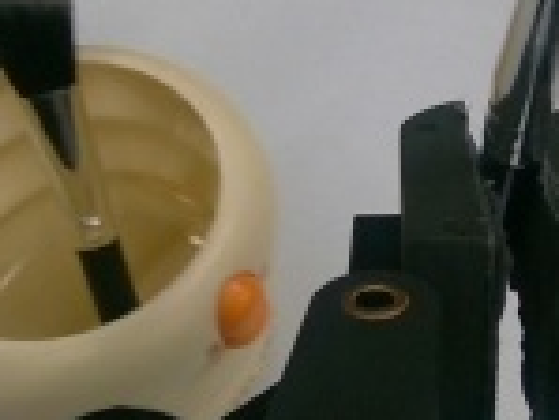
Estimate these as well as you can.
- How far does point x=542, y=140 lie from the point of view of this shot, in metres?
- 0.10 m
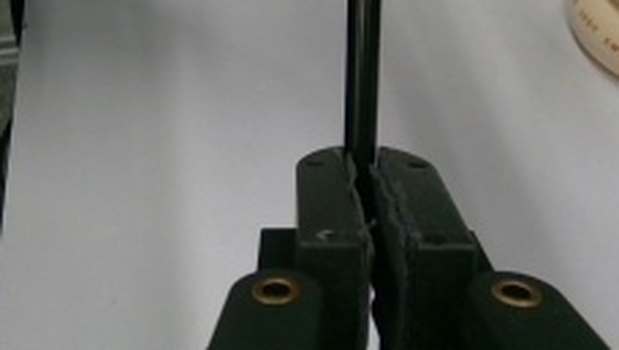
- How far does point x=188, y=242 lie from the point of view of this shot, in metres?
- 0.23 m
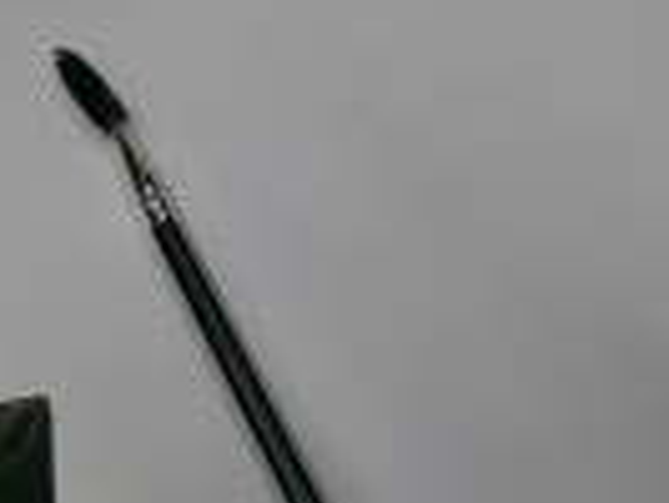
- How far does point x=138, y=500 lie from the point of view of this shot, in metres?
- 0.20 m
